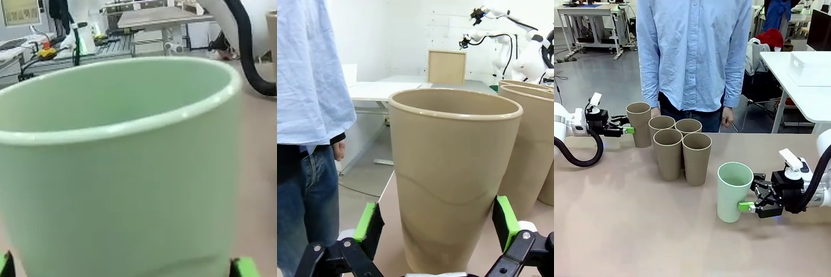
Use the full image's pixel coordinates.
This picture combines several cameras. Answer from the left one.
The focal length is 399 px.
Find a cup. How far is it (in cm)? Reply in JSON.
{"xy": [122, 222], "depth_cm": 8.7}
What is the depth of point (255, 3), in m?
0.639
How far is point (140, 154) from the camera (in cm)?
8.0
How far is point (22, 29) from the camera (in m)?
3.502
